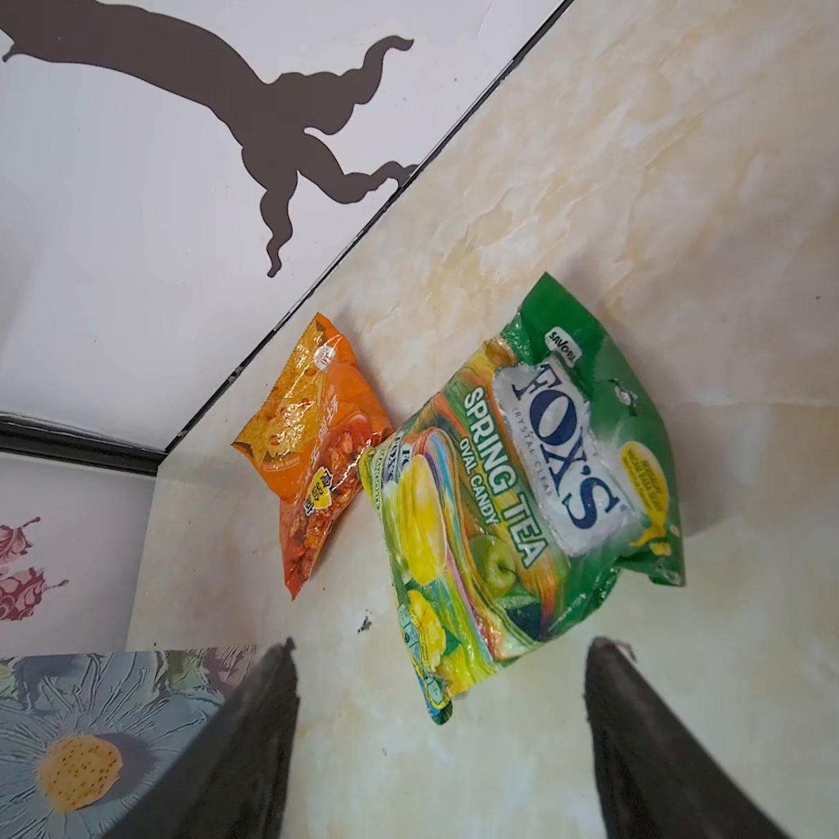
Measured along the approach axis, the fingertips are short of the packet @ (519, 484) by 8.6 centimetres.
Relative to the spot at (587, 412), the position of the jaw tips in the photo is lower.
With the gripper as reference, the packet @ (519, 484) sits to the right.
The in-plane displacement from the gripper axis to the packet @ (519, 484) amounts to 3.4 centimetres to the right and 2.2 centimetres down.
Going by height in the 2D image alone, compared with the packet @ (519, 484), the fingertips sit lower.
